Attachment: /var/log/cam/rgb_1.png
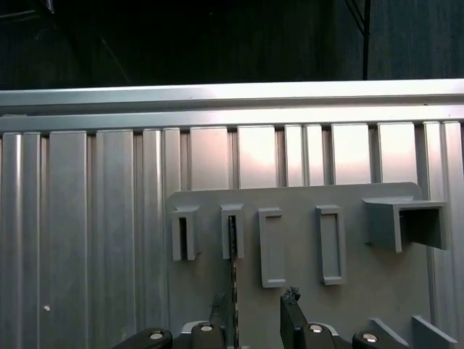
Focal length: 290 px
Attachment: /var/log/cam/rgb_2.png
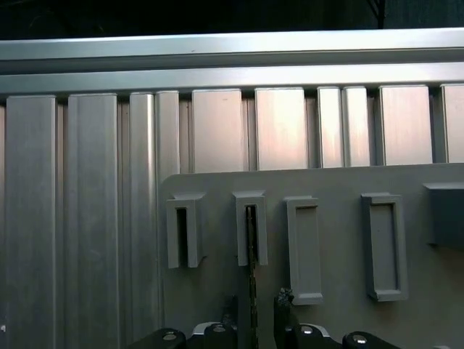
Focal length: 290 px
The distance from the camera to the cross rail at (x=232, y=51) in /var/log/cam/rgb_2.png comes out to 0.179 metres.
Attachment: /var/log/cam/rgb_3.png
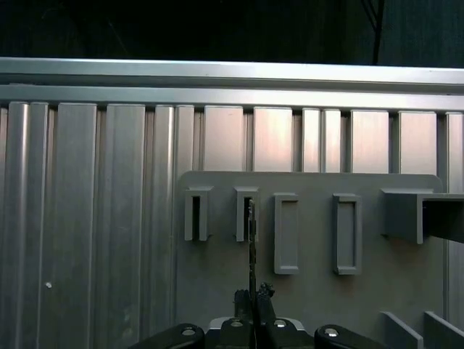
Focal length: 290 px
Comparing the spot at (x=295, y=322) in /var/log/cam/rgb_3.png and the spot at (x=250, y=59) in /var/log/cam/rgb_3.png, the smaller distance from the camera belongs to the spot at (x=295, y=322) in /var/log/cam/rgb_3.png.
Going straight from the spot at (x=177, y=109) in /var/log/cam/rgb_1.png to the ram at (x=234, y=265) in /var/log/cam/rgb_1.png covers 0.136 metres.
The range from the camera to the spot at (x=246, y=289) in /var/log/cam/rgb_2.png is 0.168 metres.
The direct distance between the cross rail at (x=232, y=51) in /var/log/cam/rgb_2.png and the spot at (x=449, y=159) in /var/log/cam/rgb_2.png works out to 0.153 metres.
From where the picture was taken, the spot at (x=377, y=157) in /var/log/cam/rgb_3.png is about 0.231 metres away.
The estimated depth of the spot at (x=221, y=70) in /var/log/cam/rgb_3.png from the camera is 0.230 metres.
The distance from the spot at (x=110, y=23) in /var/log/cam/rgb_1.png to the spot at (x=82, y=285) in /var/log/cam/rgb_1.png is 1.102 metres.
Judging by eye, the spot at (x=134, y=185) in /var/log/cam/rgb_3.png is 0.228 metres from the camera.
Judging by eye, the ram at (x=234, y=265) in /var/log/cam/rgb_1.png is 0.224 metres from the camera.
